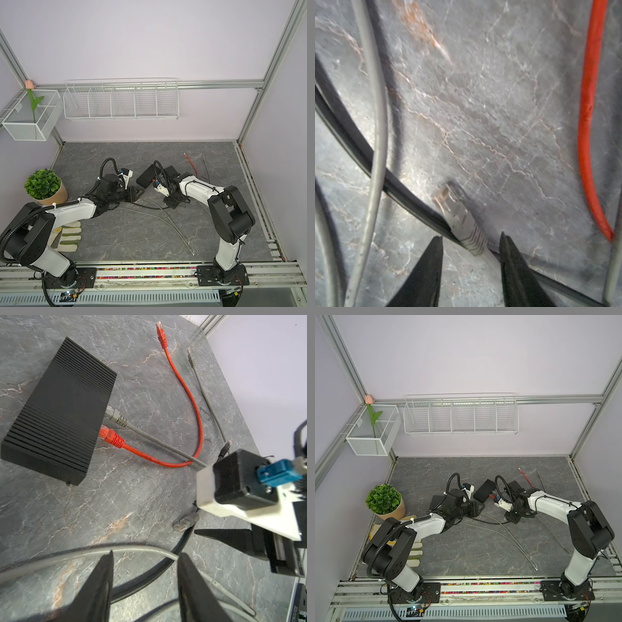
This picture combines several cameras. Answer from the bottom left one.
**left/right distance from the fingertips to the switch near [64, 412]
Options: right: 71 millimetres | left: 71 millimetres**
left: 71 millimetres

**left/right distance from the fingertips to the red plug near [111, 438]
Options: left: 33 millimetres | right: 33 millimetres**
left: 33 millimetres

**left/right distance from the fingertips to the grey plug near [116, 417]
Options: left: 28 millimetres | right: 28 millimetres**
left: 28 millimetres

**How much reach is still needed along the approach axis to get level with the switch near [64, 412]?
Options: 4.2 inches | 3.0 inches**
4.2 inches

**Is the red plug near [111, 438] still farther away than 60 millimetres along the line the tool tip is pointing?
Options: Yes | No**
Yes

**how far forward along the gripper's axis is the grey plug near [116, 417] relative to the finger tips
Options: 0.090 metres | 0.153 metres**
0.153 metres

